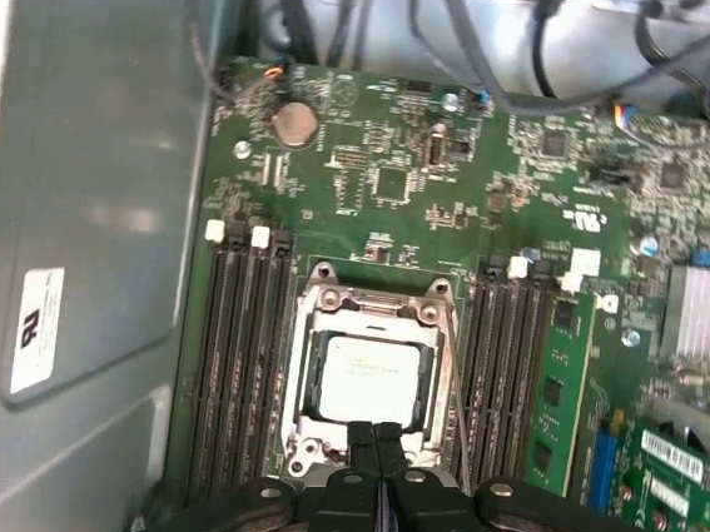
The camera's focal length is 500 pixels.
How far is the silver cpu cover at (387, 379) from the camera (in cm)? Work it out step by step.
Real size ~ 7.6 cm
Endpoints: (289, 367), (450, 387)
Size in the image = sqrt((450 - 289)**2 + (387 - 367)**2) = 162 px
Distance = focal length * real size / size in the image = 500 * 7.6 / 162 = 23.5 cm
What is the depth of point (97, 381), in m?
0.16
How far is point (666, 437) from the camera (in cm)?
19.3
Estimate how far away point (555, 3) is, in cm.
23.8
